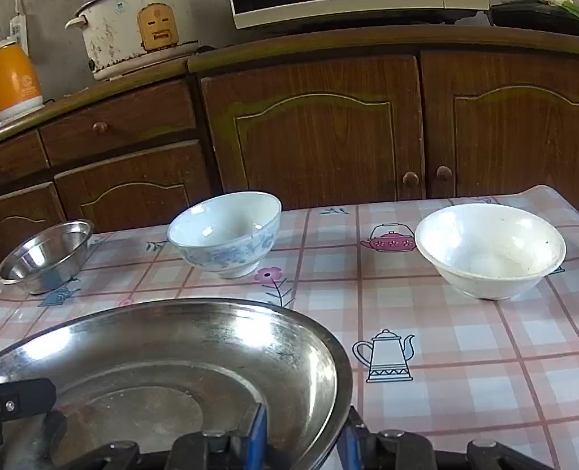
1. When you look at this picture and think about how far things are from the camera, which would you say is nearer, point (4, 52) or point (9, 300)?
point (9, 300)
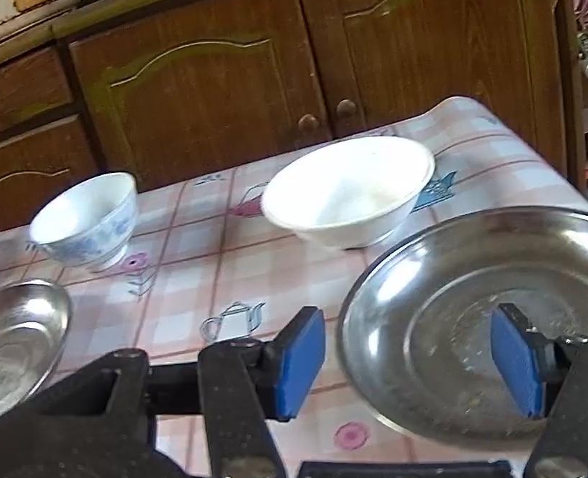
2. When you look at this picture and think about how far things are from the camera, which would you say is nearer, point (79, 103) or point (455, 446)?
point (455, 446)
